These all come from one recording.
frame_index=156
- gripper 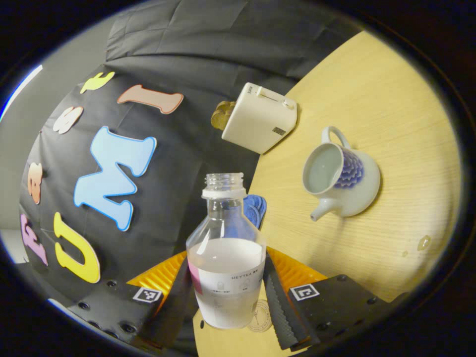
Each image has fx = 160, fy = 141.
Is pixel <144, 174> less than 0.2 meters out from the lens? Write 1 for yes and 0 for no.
0
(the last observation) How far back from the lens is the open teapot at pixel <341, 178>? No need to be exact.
approximately 0.10 meters
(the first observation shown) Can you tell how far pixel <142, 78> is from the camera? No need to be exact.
approximately 0.54 meters
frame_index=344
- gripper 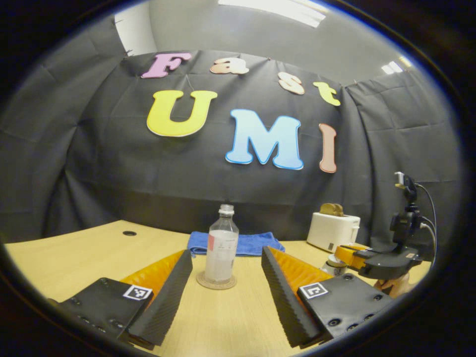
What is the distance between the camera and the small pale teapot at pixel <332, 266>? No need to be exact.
approximately 0.25 meters
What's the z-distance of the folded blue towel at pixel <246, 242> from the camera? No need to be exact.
approximately 0.55 meters
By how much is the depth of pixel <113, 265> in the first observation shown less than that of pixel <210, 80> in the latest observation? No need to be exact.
0.36 meters
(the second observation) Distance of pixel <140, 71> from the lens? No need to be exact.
approximately 0.66 meters
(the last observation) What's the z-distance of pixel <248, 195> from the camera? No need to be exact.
approximately 0.69 meters
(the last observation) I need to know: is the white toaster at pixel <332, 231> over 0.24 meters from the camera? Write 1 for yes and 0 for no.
1
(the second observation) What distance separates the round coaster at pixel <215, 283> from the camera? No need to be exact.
approximately 0.27 meters
